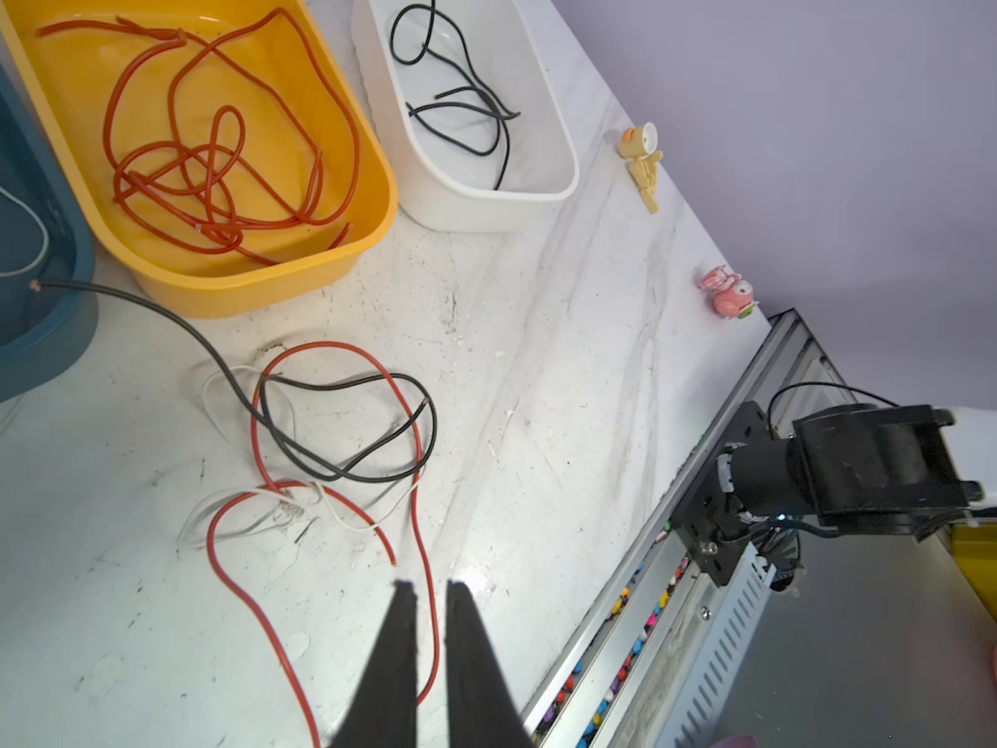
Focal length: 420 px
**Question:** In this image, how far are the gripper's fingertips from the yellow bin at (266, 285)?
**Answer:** About 187 millimeters

